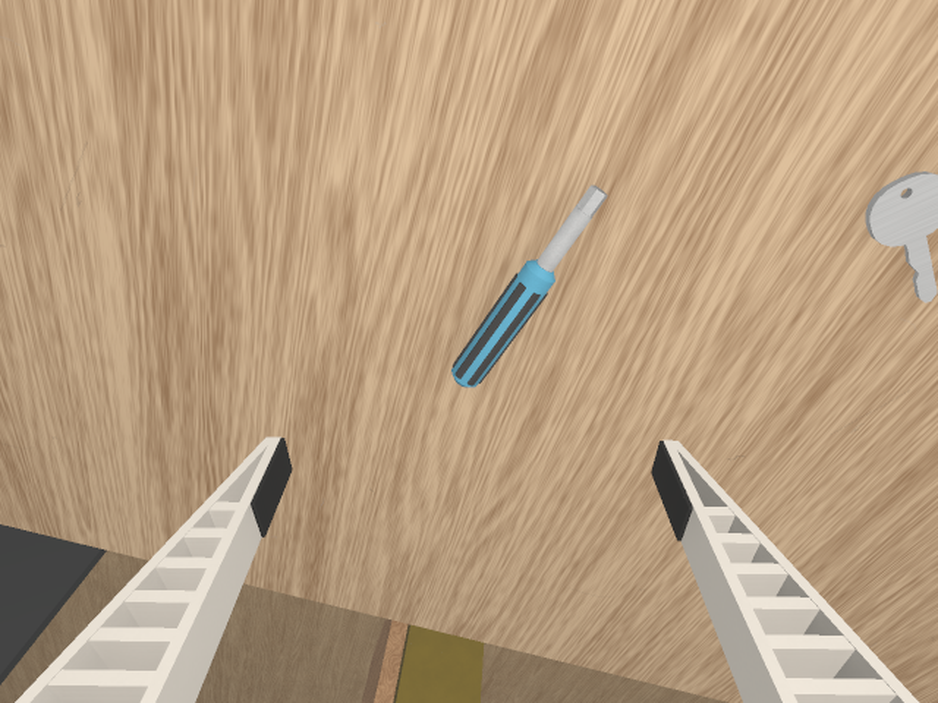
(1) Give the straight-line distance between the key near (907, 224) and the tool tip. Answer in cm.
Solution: 20.1 cm
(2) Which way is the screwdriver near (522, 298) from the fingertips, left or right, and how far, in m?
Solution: right by 0.022 m
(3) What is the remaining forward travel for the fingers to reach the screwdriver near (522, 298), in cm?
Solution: 9.4 cm
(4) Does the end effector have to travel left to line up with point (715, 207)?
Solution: no
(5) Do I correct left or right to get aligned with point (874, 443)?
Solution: right
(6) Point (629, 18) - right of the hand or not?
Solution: yes
